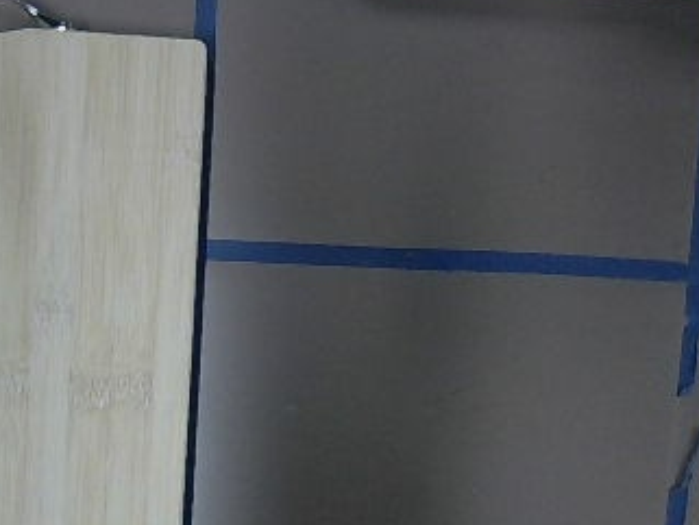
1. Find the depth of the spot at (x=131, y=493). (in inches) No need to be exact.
18 in
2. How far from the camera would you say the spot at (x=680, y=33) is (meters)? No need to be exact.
0.49 m
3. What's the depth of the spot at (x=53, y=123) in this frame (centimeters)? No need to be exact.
45 cm
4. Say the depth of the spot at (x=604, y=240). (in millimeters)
489 mm
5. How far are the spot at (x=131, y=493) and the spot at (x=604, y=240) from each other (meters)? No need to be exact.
0.25 m
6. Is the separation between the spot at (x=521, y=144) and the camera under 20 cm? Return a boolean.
False
